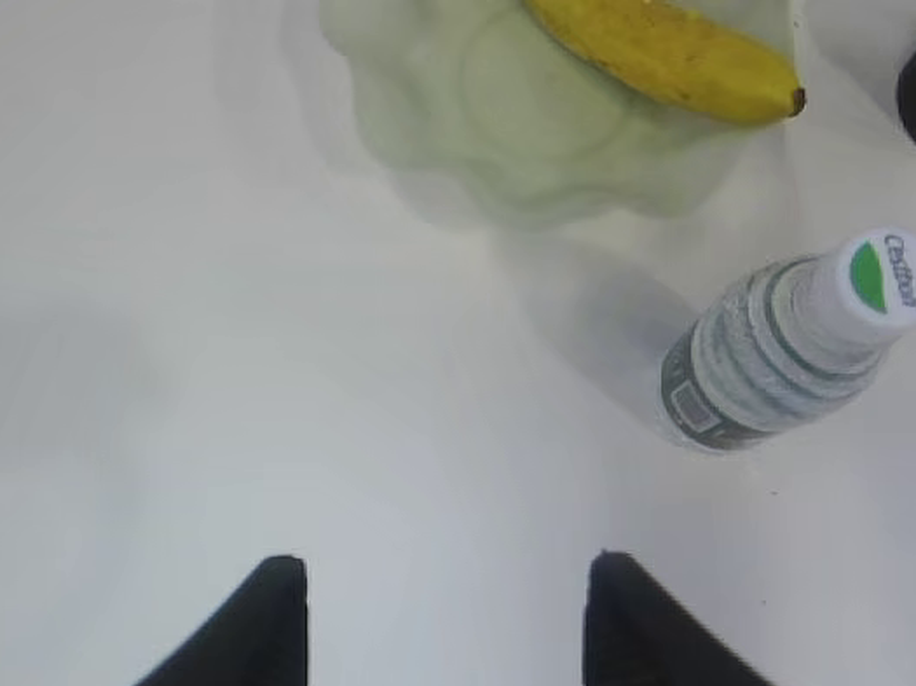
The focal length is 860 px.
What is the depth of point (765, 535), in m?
0.407
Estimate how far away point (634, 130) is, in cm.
44.7
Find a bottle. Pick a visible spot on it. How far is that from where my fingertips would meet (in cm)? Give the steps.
Where the fingertips would meet: pixel (447, 616), depth ≈ 12.0 cm
Bottle: pixel (789, 341), depth ≈ 28.0 cm
Forward = object depth - fingertip depth = 28.0 - 12.0 = 16.0 cm
Right of the fingertips ≈ 11.4 cm
Down from the fingertips ≈ -4.8 cm
Straight-line distance = √(forward² + right² + down²) = √(16.0² + 11.4² + (-4.8)²) = 20.2 cm
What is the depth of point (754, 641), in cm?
39.6
